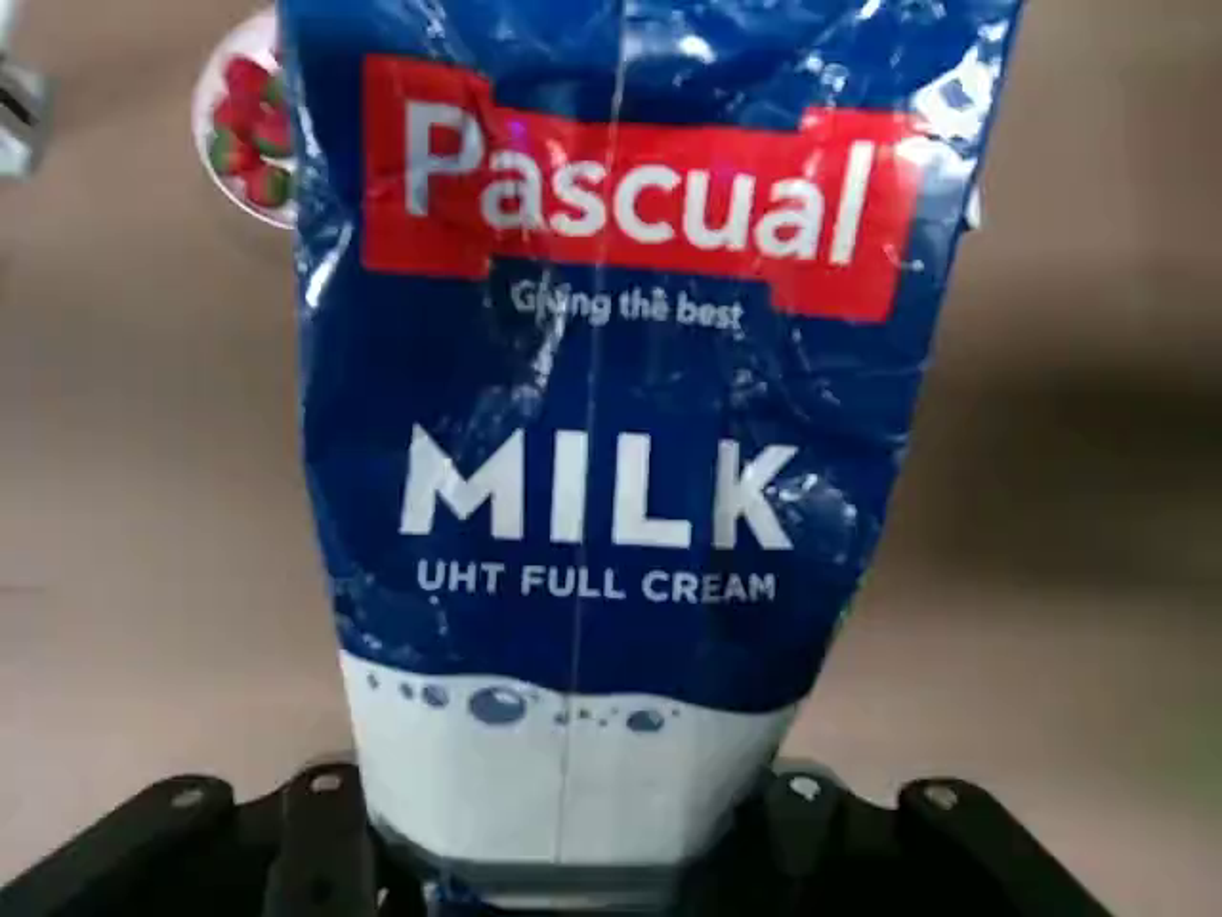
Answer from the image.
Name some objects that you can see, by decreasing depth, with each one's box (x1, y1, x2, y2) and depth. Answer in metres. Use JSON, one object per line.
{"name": "white bowl", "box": [191, 8, 296, 229], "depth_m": 0.525}
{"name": "red strawberry", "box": [223, 55, 271, 99], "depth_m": 0.518}
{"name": "red strawberry", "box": [262, 73, 286, 109], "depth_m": 0.516}
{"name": "red strawberry", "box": [212, 96, 260, 139], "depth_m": 0.513}
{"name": "red strawberry", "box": [208, 128, 260, 176], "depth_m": 0.512}
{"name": "red strawberry", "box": [252, 105, 292, 159], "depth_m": 0.512}
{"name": "red strawberry", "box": [244, 162, 292, 210], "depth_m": 0.511}

